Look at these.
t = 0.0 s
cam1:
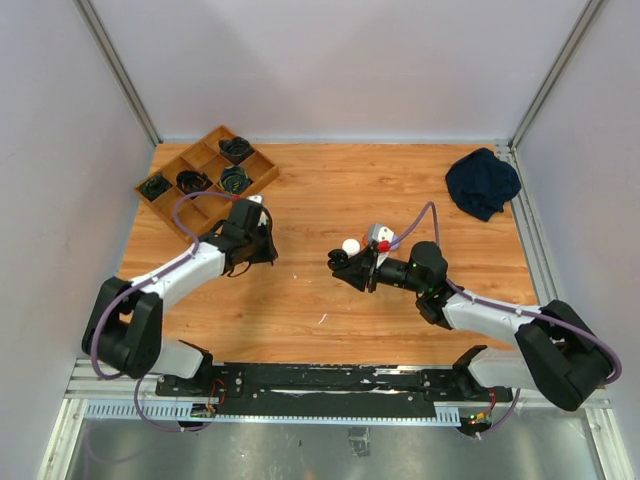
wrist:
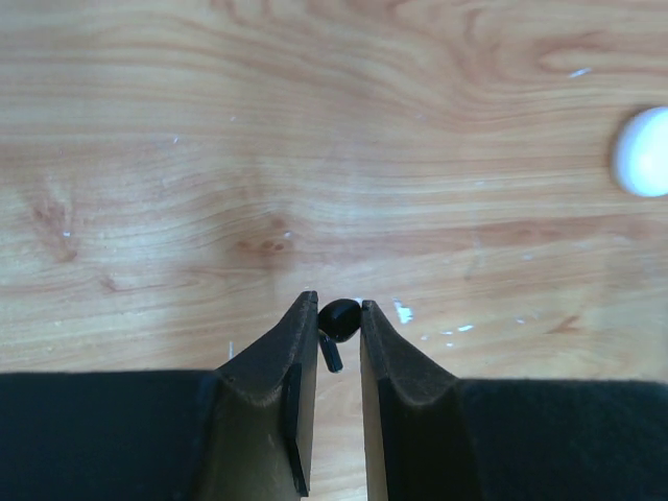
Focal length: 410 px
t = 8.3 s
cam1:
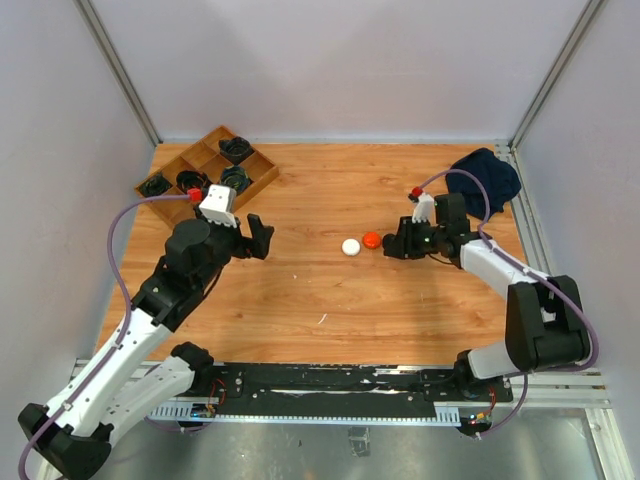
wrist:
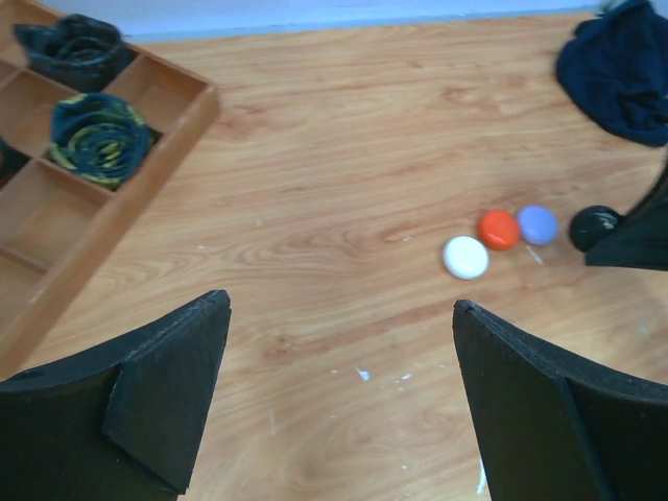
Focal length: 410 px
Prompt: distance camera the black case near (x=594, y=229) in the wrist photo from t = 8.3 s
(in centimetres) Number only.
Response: 38.1

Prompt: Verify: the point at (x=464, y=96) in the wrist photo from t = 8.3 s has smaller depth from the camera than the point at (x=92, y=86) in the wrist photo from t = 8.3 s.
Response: Nope.

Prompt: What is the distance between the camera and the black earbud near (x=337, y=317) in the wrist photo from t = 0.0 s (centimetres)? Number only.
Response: 14.2

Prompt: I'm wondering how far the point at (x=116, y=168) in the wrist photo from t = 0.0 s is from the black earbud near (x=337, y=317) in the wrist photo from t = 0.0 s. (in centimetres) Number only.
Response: 11.0

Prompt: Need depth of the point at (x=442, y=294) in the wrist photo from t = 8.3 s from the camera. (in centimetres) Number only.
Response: 43.7

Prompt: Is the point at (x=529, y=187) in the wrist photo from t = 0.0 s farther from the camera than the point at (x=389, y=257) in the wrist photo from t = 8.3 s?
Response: Nope.

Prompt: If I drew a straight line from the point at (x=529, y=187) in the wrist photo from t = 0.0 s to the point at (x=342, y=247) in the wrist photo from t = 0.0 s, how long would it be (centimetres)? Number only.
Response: 11.1

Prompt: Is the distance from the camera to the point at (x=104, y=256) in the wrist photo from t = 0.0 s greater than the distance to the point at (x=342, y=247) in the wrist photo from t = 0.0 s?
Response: Nope.

